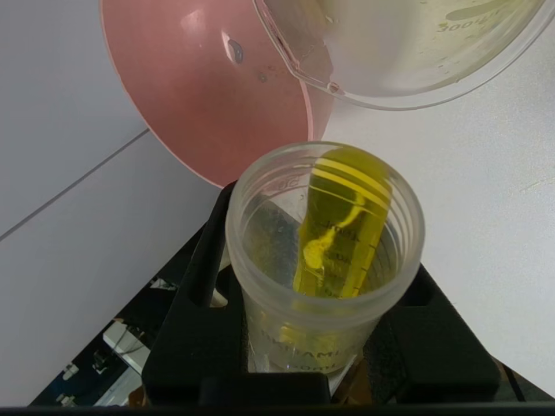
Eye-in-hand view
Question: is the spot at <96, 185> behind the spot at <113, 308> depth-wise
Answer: no

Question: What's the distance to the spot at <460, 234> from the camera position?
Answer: Roughly 27.2 centimetres from the viewpoint.

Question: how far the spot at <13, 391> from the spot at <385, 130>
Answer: Just about 54.3 centimetres.

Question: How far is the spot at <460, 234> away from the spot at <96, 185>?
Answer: approx 34.8 centimetres

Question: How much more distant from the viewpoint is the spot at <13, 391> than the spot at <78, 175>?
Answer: My estimate is 10.7 centimetres.

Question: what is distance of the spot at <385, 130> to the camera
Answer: Around 25.1 centimetres.

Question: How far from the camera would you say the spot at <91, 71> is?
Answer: Looks like 30.4 centimetres.

